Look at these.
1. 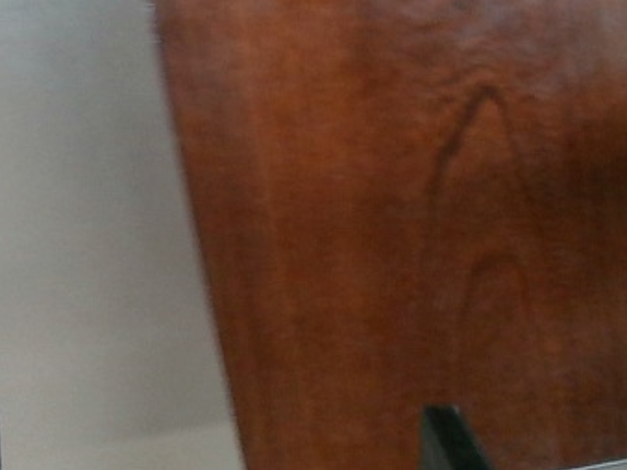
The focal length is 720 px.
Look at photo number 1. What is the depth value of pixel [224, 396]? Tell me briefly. About 0.639 m from the camera.
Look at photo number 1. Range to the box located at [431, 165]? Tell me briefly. Approximately 0.369 m.
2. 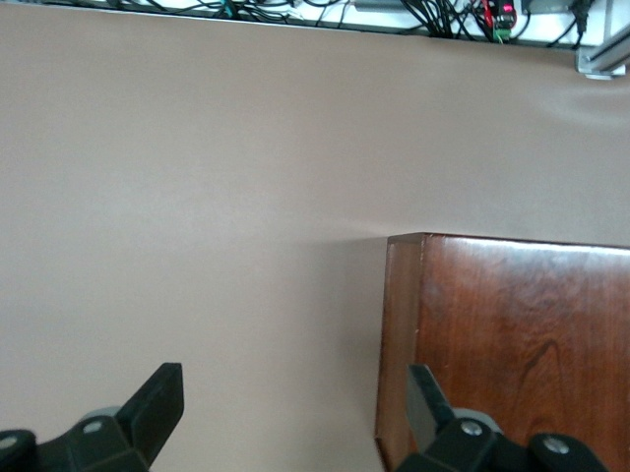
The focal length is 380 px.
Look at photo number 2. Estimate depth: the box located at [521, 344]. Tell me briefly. 0.435 m, roughly.
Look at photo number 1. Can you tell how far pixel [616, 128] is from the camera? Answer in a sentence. It's about 0.373 m away.
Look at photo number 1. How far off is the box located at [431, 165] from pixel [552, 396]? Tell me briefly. Roughly 0.152 m in a straight line.
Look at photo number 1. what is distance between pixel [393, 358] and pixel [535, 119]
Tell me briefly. Roughly 0.147 m in a straight line.
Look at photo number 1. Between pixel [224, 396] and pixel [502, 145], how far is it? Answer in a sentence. My estimate is 0.371 m.
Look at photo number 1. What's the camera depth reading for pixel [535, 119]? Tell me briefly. Somewhere near 0.367 m.
